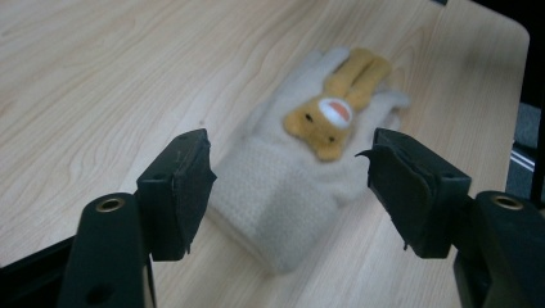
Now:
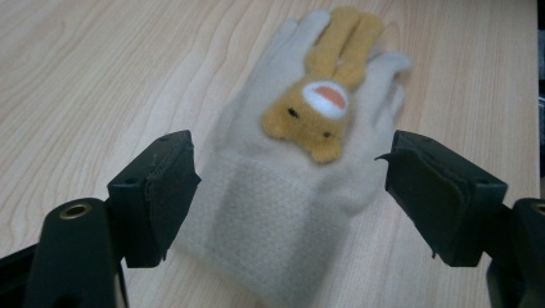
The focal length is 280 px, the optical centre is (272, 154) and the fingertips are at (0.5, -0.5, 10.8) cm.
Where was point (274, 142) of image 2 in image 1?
[291, 137]
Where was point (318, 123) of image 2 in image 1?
[326, 129]
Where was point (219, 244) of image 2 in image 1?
[237, 203]
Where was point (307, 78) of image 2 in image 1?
[324, 95]
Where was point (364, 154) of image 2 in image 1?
[358, 161]
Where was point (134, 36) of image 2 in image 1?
[188, 41]
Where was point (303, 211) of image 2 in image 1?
[304, 192]
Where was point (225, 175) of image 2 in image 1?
[249, 154]
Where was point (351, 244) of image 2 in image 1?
[337, 234]
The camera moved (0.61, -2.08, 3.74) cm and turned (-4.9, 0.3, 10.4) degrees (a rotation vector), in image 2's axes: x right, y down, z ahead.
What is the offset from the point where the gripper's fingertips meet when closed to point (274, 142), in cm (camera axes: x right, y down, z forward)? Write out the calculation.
Same point in image 1: (291, 137)
Lens distortion: small
With the camera's turn undone = (291, 137) rotated by (4.9, -0.3, -10.4) degrees = (284, 110)
Shift in y = 110 - 142 = -32 px
Pixels from centre = 110 - 154 = -44 px
Depth = (focal length · move down - pixels from centre · move ahead) / shift = (280 · (-2.08) - (-44) · 3.74) / (-32) = (-582.4 - (-164.56)) / (-32) = -417.84 / (-32) = 13.1 cm
Right of the camera = (x - centre x) · depth / focal length = (274 - 272) · 13.1 / 280 = 0.1 cm
Down from the camera = (y - centre y) · depth / focal length = (142 - 154) · 13.1 / 280 = -0.6 cm
Offset = (right, down, depth) - fingertips = (0.1, -0.6, 13.1) - (0.5, -0.5, 10.8) = (-0.4, -0.1, 2.3) cm
If I closed now, would that point be between the fingertips? no
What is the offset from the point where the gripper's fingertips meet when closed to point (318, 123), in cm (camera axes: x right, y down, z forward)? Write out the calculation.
Same point in image 1: (326, 129)
Lens distortion: small
With the camera's turn undone = (326, 129) rotated by (4.9, -0.3, -10.4) degrees = (318, 95)
Shift in y = 95 - 123 = -28 px
Pixels from centre = 95 - 154 = -59 px
Depth = (focal length · move down - pixels from centre · move ahead) / shift = (280 · (-2.08) - (-59) · 3.74) / (-28) = (-582.4 - (-220.66)) / (-28) = -361.74 / (-28) = 12.9 cm
Right of the camera = (x - centre x) · depth / focal length = (318 - 272) · 12.9 / 280 = 2.1 cm
Down from the camera = (y - centre y) · depth / focal length = (123 - 154) · 12.9 / 280 = -1.4 cm
Offset = (right, down, depth) - fingertips = (2.1, -1.4, 12.9) - (0.5, -0.5, 10.8) = (1.6, -0.9, 2.1) cm
If I closed now, would that point be between the fingertips? no
